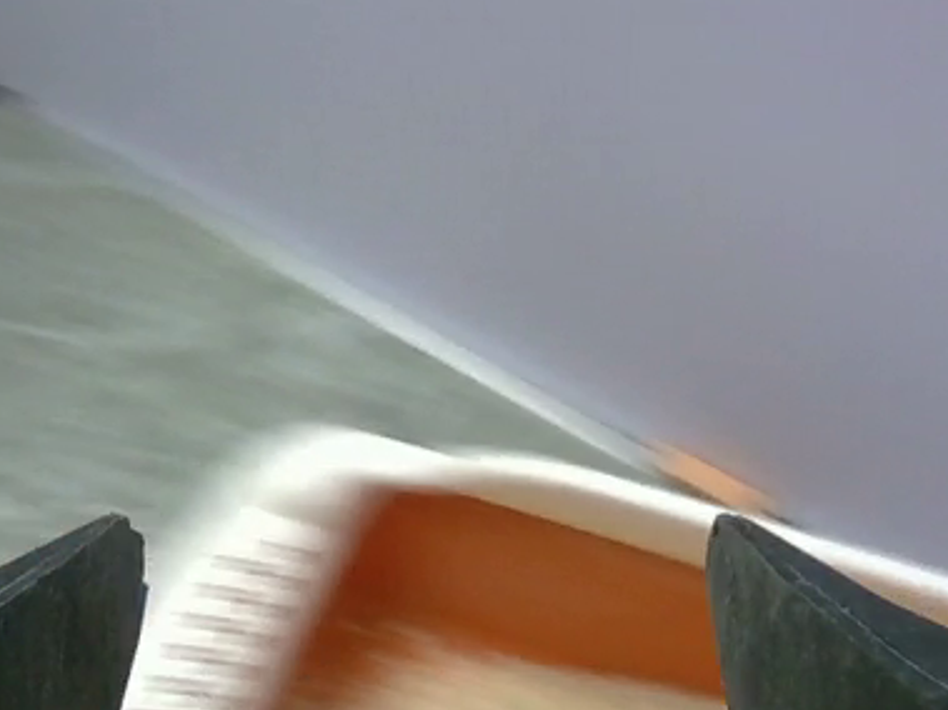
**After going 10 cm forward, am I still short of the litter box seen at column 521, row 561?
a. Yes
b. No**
a.

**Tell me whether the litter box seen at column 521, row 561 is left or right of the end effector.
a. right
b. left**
a.

